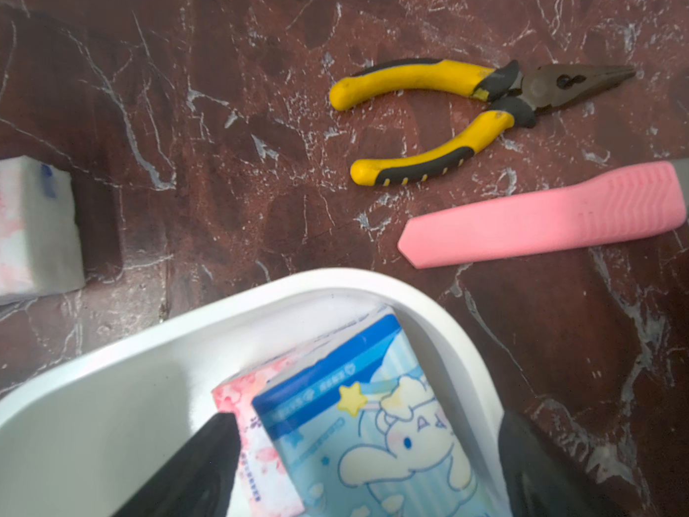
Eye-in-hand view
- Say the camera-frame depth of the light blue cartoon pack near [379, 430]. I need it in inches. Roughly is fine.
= 4
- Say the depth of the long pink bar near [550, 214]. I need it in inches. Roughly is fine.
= 6
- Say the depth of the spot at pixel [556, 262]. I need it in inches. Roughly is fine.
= 7
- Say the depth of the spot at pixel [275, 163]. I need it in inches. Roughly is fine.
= 7
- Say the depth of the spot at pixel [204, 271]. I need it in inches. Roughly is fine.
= 7
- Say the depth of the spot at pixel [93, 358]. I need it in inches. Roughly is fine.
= 4
